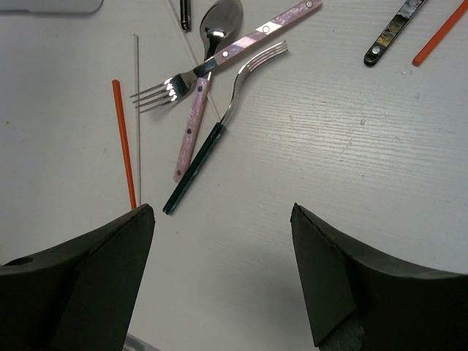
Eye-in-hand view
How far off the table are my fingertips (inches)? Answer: The drop is 5.5 in.
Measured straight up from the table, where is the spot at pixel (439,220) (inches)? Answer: It's 0.0 in up.
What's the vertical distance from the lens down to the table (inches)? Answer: It's 10.9 in up.
